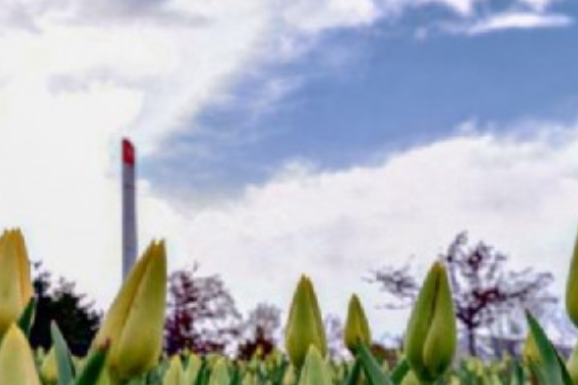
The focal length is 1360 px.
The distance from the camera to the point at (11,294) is 0.61m.
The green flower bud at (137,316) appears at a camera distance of 0.54m.
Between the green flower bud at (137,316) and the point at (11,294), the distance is 0.10m.
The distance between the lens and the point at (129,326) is 0.53m.
